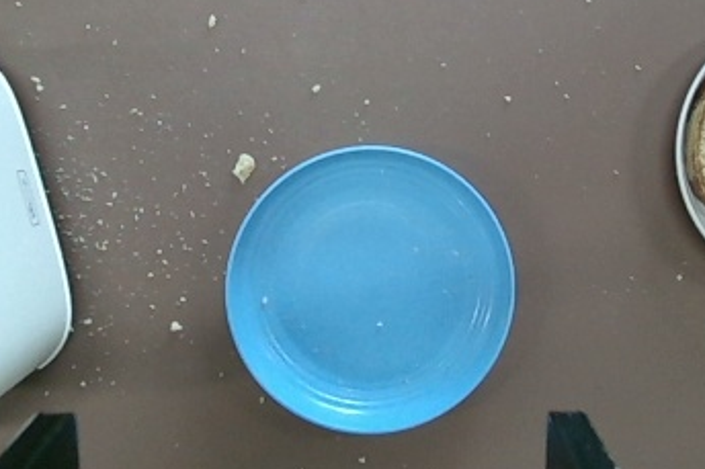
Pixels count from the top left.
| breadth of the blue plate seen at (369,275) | 19.6 centimeters |
